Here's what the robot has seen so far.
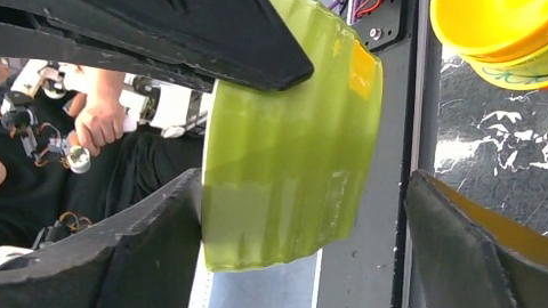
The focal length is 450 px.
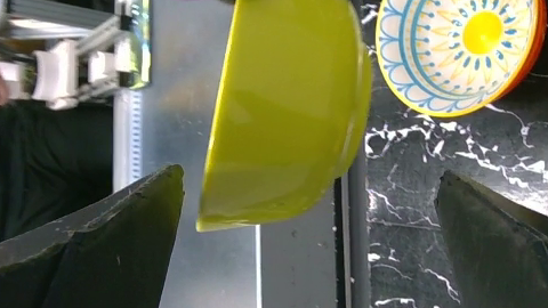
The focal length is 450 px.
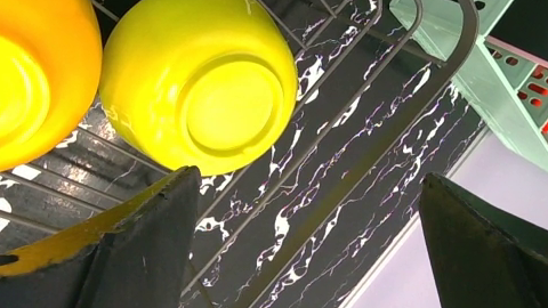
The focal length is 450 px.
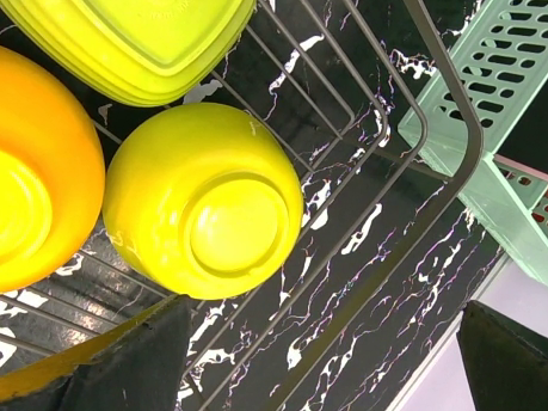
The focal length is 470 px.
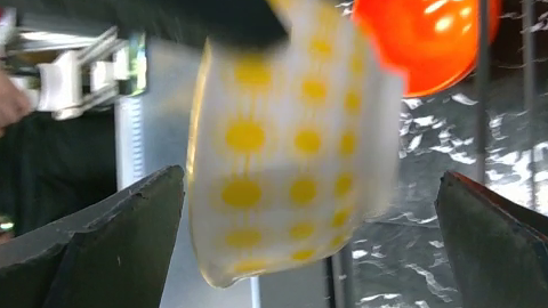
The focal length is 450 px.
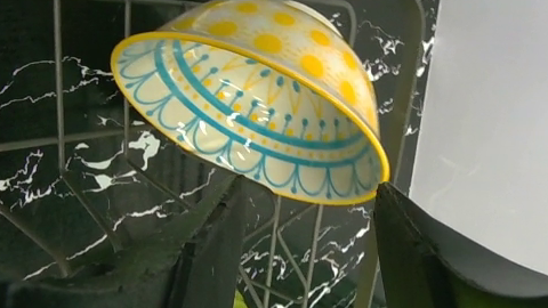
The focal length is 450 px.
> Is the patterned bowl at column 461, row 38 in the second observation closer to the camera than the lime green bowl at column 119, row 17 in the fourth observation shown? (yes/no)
No
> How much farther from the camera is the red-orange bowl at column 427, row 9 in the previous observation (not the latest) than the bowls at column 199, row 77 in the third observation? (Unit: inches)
4.8 in
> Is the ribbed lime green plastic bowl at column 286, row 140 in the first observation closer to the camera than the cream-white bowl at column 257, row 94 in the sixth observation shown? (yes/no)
Yes
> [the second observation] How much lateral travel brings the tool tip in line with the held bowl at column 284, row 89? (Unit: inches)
Left 0.2 in
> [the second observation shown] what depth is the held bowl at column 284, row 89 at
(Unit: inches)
Approximately 5.1 in
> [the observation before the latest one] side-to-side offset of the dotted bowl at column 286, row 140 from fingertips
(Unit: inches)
Left 0.2 in
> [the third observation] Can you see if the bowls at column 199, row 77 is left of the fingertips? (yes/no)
Yes
